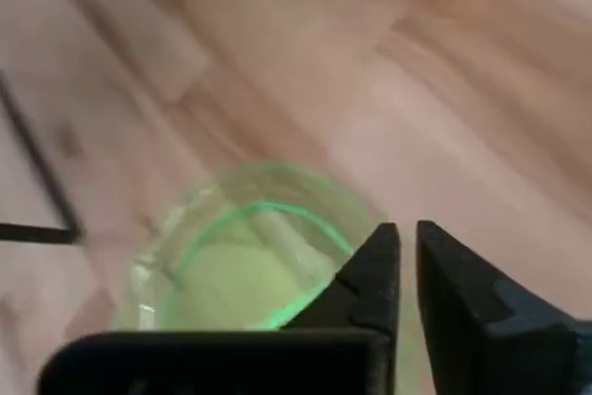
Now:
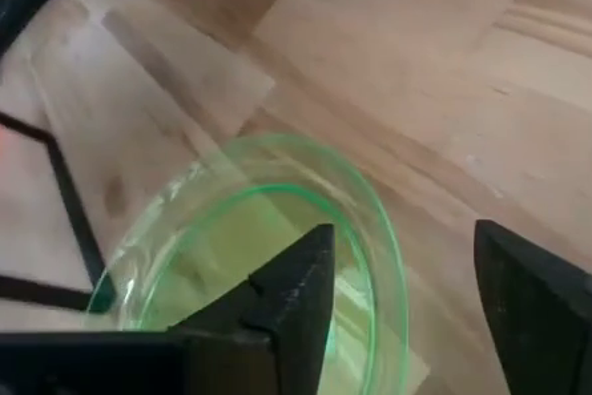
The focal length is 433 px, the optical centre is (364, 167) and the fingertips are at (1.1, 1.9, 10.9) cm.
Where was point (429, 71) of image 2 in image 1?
[325, 74]
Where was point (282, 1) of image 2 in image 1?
out of view
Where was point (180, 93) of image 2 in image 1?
[121, 49]
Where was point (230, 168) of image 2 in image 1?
[173, 136]
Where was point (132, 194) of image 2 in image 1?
[86, 146]
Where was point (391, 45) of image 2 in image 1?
[300, 44]
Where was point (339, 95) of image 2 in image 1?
[260, 83]
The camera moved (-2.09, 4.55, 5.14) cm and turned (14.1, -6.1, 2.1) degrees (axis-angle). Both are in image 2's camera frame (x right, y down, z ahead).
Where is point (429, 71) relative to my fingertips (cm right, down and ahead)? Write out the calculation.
Same point in image 1: (325, 74)
Lens distortion: small
With the camera's turn undone = (325, 74) rotated by (-14.1, 6.1, -2.1) degrees = (370, 183)
Shift in y = 183 - 71 = 112 px
Pixels from centre = 183 - 167 = 16 px
Depth = (focal length · move down - pixels from centre · move ahead) / shift = (433 · 4.55 - 16 · 5.14) / 112 = (1970.15 - 82.24) / 112 = 1887.91 / 112 = 16.9 cm
Right of the camera = (x - centre x) · depth / focal length = (429 - 364) · 16.9 / 433 = 2.5 cm
Down from the camera = (y - centre y) · depth / focal length = (71 - 167) · 16.9 / 433 = -3.7 cm
Offset = (right, down, depth) - fingertips = (2.5, -3.7, 16.9) - (1.1, 1.9, 10.9) = (1.4, -5.6, 6.0) cm
Between the fingers? no
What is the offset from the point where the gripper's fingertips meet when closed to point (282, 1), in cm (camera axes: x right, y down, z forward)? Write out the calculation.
Same point in image 1: out of view, so can't triangulate
Depth ≈ 24.3 cm
Right of the camera = (x - centre x) · depth / focal length = (282 - 364) · 24.3 / 433 = -4.6 cm
Down from the camera = (y - centre y) · depth / focal length = (1 - 167) · 24.3 / 433 = -9.3 cm
Offset = (right, down, depth) - fingertips = (-4.6, -9.3, 24.3) - (1.1, 1.9, 10.9) = (-5.7, -11.2, 13.4) cm
Between the fingers? no
